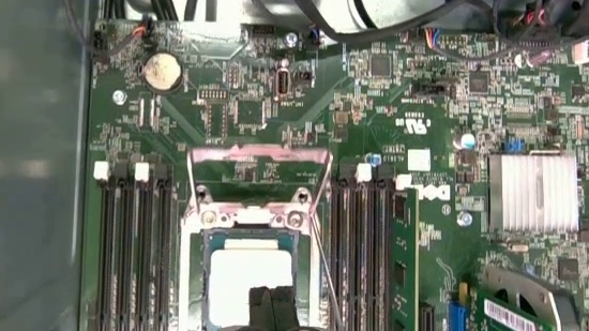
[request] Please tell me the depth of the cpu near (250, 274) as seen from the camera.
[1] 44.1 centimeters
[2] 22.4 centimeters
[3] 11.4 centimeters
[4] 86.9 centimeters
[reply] [2] 22.4 centimeters
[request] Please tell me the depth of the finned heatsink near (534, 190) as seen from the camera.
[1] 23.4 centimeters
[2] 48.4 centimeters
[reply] [1] 23.4 centimeters
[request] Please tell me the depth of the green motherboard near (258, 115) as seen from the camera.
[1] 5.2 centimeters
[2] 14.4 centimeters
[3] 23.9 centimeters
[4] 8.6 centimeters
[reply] [3] 23.9 centimeters
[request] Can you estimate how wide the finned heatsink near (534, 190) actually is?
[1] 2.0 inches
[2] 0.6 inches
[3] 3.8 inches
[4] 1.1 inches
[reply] [1] 2.0 inches
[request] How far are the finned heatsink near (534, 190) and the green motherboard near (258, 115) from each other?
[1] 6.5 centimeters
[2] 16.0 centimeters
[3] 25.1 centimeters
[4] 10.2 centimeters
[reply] [2] 16.0 centimeters
